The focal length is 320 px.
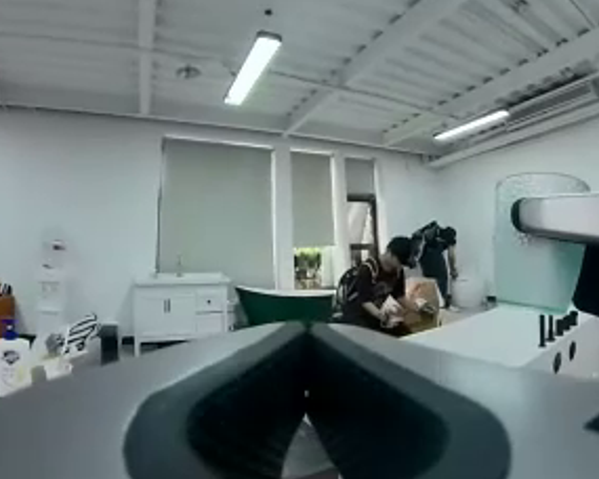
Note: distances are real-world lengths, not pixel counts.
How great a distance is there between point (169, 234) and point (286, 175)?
180.6cm

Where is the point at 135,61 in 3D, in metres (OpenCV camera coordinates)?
(-1.614, -1.657, 2.535)

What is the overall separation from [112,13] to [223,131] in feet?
7.571

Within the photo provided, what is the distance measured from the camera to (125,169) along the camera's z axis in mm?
3498

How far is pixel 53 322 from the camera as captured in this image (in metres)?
2.866

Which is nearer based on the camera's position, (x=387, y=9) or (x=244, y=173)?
(x=387, y=9)

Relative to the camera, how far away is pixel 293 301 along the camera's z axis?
3574 mm

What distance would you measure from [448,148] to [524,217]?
542.0 cm

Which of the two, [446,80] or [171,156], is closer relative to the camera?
[446,80]

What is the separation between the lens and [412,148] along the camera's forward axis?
4850mm

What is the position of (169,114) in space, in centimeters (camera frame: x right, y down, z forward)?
(-161.1, -148.2, 348.6)

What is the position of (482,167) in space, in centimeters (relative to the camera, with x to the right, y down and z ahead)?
(295.7, -107.9, 457.1)

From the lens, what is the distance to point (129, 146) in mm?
3514

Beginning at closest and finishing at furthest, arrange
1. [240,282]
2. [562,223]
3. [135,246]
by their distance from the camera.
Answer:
[562,223] → [135,246] → [240,282]

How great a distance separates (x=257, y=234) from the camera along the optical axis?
4.317 meters

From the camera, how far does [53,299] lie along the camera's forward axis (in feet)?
9.418

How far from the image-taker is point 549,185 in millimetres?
196

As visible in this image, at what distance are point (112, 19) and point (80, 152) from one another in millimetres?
1883

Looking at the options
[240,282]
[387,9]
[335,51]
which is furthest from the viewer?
[240,282]

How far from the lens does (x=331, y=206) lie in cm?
482.6

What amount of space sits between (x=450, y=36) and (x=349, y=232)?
3.171 metres

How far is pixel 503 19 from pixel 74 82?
14.317 ft

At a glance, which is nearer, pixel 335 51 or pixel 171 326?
pixel 335 51
